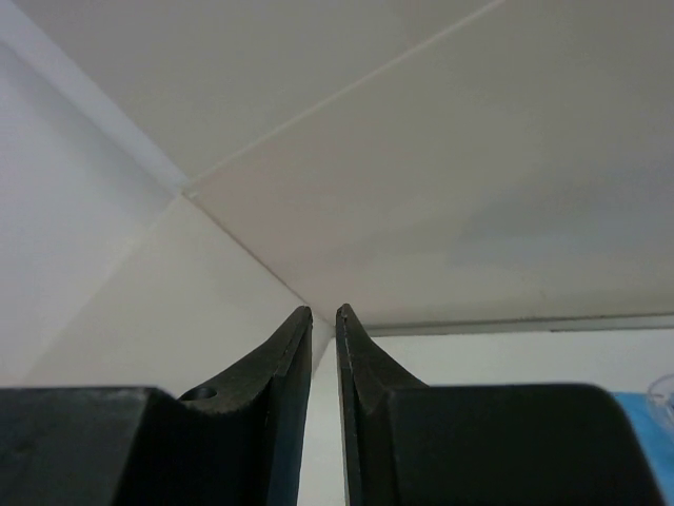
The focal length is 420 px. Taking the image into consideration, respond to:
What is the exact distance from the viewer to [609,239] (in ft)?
2.03

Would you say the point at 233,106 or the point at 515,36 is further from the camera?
the point at 233,106

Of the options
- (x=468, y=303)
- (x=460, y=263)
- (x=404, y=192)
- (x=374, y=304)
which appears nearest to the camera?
(x=404, y=192)

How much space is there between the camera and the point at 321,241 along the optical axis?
932mm

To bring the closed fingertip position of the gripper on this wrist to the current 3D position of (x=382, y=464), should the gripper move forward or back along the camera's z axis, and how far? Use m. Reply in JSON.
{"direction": "back", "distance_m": 0.112}

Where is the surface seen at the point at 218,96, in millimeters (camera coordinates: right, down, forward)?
(-212, -281, 730)

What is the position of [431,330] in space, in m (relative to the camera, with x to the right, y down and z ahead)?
(0.214, 0.172, 0.967)

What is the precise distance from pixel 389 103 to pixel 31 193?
682 millimetres

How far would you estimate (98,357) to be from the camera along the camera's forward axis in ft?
2.66

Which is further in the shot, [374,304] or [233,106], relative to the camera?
[374,304]

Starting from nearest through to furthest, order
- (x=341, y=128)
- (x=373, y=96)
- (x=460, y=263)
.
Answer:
1. (x=373, y=96)
2. (x=341, y=128)
3. (x=460, y=263)

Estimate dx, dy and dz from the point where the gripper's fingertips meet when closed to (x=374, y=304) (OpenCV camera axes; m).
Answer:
(0.093, 0.100, 0.889)

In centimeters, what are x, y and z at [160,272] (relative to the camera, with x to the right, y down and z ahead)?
(-39.4, 3.6, 91.6)

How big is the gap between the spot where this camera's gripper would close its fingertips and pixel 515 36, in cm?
47.5

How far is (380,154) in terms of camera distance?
678 mm

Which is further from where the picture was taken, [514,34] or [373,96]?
[373,96]

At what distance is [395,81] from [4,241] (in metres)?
0.73

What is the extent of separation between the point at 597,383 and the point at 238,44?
0.78 meters

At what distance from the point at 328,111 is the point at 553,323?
0.57 meters

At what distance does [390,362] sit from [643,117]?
1.807 feet

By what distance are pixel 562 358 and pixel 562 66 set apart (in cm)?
48.4

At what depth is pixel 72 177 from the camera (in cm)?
82.6

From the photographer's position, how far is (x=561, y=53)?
1.536 ft

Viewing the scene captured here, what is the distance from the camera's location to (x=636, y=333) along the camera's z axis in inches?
26.37

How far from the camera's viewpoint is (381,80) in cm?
58.4

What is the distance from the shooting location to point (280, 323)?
1109 mm

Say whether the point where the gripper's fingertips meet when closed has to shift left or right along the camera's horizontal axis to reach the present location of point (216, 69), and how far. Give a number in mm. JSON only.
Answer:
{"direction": "left", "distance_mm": 199}
